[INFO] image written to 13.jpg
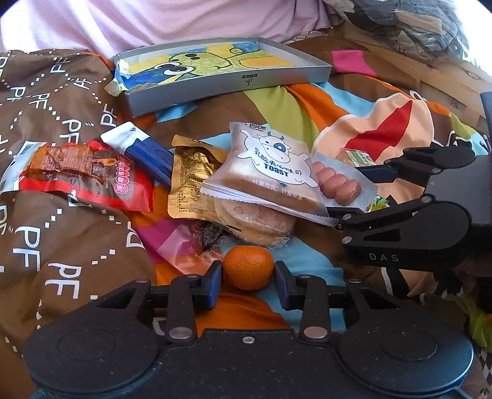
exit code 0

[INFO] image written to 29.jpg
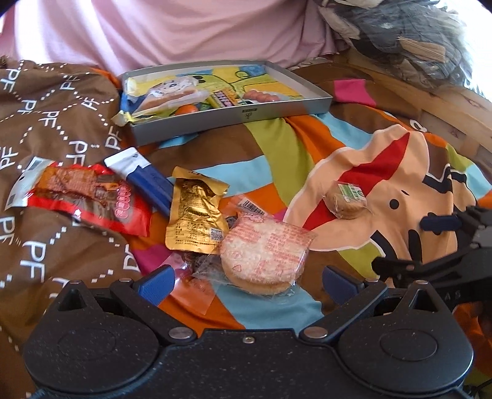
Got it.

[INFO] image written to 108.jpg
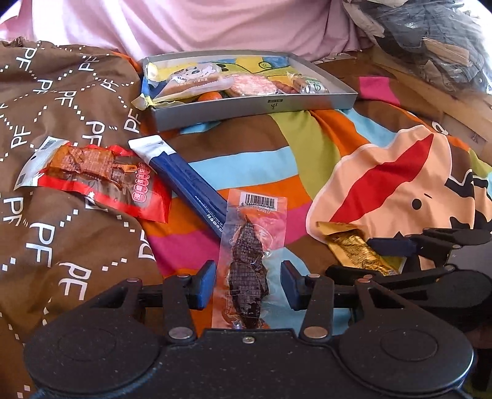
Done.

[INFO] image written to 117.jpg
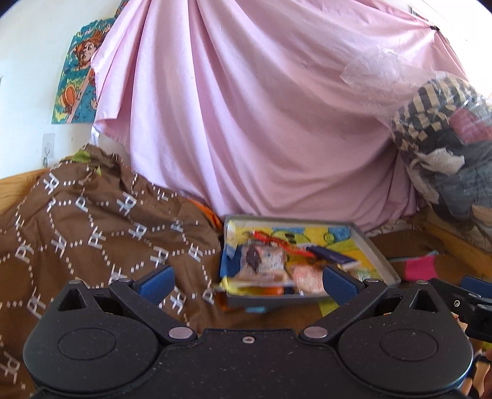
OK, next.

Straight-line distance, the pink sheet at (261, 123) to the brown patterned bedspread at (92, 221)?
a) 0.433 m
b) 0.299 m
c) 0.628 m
a) 0.433 m
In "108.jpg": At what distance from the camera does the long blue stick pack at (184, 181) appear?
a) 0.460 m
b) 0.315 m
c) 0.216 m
c) 0.216 m
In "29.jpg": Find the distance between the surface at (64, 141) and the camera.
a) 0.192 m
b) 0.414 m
a) 0.192 m
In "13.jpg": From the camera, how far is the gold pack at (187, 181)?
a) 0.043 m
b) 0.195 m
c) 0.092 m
b) 0.195 m
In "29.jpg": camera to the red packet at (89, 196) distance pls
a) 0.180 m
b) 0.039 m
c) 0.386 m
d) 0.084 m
a) 0.180 m
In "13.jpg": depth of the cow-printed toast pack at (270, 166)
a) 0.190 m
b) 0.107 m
a) 0.190 m
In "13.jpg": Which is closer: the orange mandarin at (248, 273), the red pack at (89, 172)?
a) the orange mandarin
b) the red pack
a) the orange mandarin
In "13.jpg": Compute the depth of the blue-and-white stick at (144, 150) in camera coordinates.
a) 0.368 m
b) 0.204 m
b) 0.204 m
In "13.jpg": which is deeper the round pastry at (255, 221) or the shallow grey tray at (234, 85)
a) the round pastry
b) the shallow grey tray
b) the shallow grey tray
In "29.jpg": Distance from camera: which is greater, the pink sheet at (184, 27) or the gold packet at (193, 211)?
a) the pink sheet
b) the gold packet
a) the pink sheet
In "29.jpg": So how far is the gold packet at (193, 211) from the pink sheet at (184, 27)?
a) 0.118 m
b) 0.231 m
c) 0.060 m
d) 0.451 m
d) 0.451 m
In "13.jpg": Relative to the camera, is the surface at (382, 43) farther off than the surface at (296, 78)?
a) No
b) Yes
b) Yes
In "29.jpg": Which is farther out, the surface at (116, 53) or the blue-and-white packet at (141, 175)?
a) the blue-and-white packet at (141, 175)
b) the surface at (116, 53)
b) the surface at (116, 53)
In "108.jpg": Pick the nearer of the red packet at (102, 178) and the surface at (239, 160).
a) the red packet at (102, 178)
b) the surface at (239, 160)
a) the red packet at (102, 178)
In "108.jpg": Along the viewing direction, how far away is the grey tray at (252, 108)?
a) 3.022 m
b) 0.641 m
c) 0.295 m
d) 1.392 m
c) 0.295 m
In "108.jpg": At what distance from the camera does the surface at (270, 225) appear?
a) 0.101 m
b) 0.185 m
b) 0.185 m
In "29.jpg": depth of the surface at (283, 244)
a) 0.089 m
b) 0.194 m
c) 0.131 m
b) 0.194 m
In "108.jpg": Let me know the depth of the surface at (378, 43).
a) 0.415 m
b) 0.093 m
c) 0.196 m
a) 0.415 m
